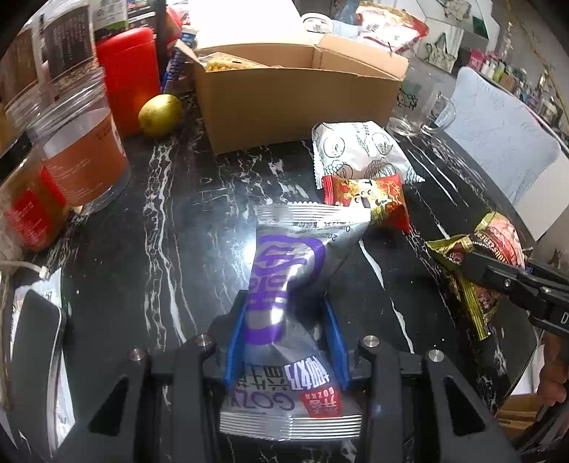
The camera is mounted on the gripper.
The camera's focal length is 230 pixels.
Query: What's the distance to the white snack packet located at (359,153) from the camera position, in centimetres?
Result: Roughly 17.8 centimetres from the viewpoint.
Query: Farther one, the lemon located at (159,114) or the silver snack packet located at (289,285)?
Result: Probably the lemon.
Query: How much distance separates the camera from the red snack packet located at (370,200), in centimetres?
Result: The depth is 15.0 centimetres.
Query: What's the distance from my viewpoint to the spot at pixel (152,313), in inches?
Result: It's about 4.5 inches away.
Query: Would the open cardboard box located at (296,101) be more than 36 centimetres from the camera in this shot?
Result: No
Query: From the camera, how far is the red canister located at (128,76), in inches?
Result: Estimated at 6.8 inches.
